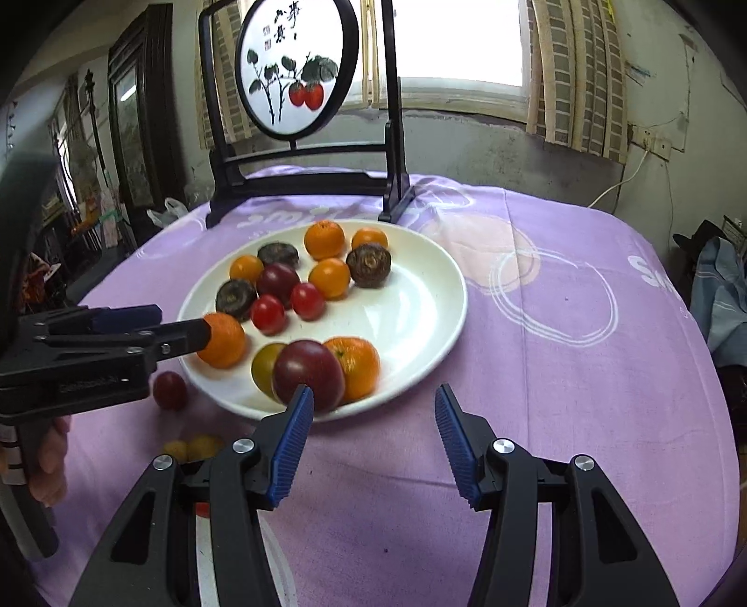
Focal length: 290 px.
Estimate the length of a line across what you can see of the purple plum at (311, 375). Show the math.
True size ≈ 3.7 cm
Edges: (273, 365), (344, 385)
Apparent size = sqrt((344 - 273)^2 + (385 - 365)^2) = 74 px
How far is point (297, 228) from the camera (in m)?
0.325
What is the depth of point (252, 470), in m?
0.070
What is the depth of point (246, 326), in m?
0.244
